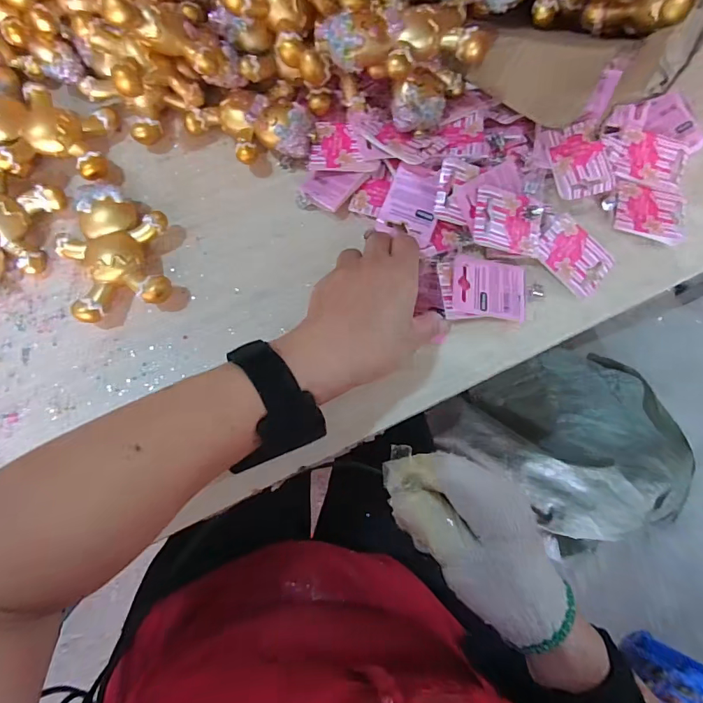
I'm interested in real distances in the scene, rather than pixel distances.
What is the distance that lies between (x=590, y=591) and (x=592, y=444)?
57.5 centimetres

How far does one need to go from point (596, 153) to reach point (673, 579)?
1.221 m

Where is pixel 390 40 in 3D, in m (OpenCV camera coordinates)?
(0.028, -0.222, 0.308)

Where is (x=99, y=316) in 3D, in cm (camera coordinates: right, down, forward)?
(-19.3, -2.8, 34.0)

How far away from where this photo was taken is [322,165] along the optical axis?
37.1 centimetres

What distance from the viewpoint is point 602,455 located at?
2.537 feet

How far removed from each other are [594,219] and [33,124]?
1.582 ft

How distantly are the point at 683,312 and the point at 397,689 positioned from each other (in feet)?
4.680

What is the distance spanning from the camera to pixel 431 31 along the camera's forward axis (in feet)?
1.006

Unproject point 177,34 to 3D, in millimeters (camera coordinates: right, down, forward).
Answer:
(-131, -240, 325)

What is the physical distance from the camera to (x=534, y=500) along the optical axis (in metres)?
0.743

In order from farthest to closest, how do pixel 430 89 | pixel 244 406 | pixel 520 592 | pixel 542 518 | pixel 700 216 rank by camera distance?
pixel 542 518
pixel 700 216
pixel 430 89
pixel 520 592
pixel 244 406

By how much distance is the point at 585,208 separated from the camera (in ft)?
1.277

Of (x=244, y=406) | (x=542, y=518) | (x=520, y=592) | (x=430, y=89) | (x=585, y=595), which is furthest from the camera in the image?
(x=585, y=595)

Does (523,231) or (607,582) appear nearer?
(523,231)

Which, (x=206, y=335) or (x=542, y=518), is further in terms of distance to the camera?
(x=542, y=518)

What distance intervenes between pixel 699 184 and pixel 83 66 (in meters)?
0.576

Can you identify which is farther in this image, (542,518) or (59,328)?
(542,518)

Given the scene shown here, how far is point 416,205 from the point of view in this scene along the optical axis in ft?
1.165

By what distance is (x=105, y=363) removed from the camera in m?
0.350

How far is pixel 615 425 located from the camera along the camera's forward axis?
84.4cm

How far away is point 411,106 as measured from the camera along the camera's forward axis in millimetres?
340

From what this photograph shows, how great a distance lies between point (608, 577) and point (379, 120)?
1240mm
